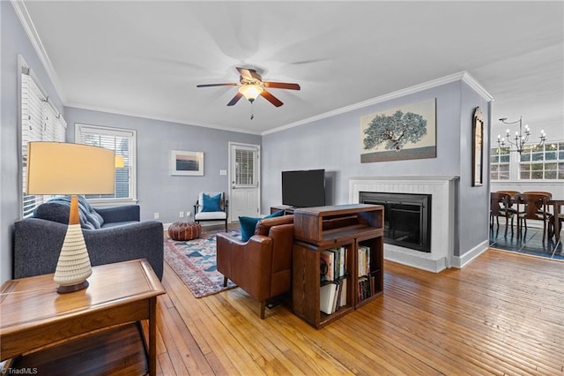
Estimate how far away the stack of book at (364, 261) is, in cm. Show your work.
Edge pixels: (364, 245), (364, 276)
True size ≈ 28.8 cm
Size in the image = 276 − 245 = 31 px
Focal length ≈ 250 px
Depth = focal length × true size / size in the image = 250 × 28.8 / 31 = 232.3 cm
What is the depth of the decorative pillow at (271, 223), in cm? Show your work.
Edge pixels: (255, 229), (293, 222)
True size ≈ 33.3 cm
Size in the image = √((293 − 255)² + (229 − 222)²) = 39 px
Depth = focal length × true size / size in the image = 250 × 33.3 / 39 = 213.5 cm
